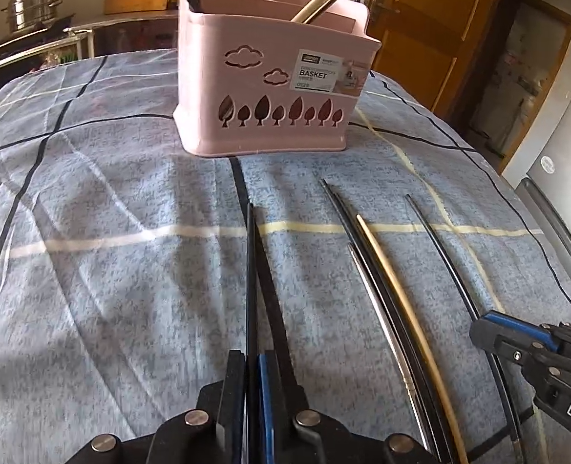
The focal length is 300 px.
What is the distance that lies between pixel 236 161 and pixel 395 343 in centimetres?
16.1

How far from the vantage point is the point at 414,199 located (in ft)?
0.778

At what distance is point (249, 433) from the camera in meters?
0.096

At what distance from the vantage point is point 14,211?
0.143 meters

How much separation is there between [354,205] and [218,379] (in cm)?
15.0

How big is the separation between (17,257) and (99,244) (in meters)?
0.056

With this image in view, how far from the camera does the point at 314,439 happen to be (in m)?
0.065

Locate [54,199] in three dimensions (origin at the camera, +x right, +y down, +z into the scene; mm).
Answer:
(-151, -29, 156)

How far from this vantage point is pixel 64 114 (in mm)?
237

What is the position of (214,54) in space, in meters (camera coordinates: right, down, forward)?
(-0.042, -0.117, 0.167)

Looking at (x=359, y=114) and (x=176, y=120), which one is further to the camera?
(x=359, y=114)

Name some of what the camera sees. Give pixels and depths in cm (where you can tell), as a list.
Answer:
- steel pot (30, 12)
- pink utensil basket (272, 81): 19.8 cm
- black chopstick (251, 281): 14.8 cm
- wooden chopstick (411, 311): 15.6 cm
- cloth-covered table (62, 257): 13.0 cm

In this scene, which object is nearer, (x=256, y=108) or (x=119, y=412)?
(x=119, y=412)

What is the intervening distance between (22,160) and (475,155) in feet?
1.786

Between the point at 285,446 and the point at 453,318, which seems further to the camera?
the point at 453,318

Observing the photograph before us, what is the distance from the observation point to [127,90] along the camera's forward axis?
0.285 meters

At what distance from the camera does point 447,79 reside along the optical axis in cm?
143.7

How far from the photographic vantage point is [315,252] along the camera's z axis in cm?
17.2
